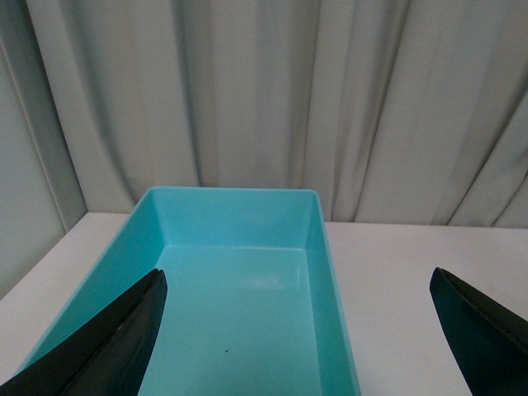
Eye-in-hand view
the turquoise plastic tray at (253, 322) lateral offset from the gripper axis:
Left: 0.8 inches.
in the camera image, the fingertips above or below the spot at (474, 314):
Above.
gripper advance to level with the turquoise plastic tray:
7.5 inches.
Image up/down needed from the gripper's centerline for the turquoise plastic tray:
Down.
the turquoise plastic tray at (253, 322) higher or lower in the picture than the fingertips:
Lower.
